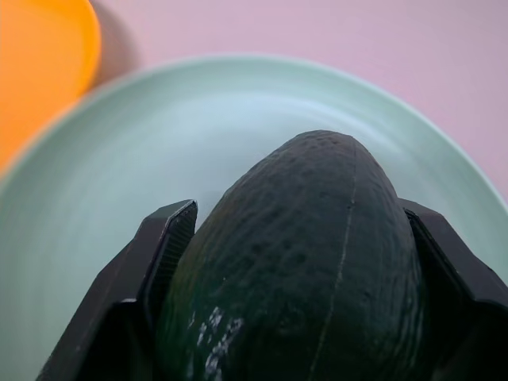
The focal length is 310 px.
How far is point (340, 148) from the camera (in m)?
0.079
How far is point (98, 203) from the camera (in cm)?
11.7
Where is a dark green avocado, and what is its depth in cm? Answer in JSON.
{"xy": [298, 285], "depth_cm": 5.3}
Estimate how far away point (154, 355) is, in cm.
6.0
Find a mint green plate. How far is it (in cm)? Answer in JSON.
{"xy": [173, 132], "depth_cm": 13.6}
